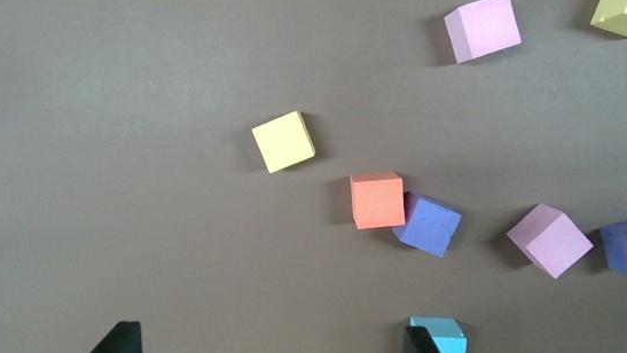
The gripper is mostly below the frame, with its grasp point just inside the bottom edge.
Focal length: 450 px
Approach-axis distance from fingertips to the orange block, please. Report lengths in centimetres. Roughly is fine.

39 centimeters

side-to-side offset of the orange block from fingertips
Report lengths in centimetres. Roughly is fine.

11 centimeters right

